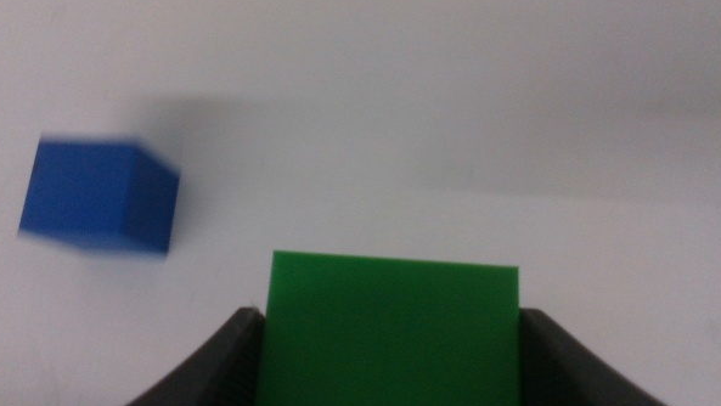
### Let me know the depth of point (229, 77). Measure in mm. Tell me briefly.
The distance from the camera to point (229, 77) is 317 mm.

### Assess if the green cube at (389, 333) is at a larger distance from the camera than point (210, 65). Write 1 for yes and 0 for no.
0

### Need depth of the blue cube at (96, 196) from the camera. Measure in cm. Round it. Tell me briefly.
The distance between the lens and the blue cube at (96, 196) is 25 cm.

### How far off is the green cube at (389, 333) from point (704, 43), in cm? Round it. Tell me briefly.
Between point (704, 43) and the green cube at (389, 333), the distance is 28 cm.

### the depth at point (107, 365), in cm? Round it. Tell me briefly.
From the lens, point (107, 365) is about 28 cm away.

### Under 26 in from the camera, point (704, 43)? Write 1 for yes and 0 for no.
1

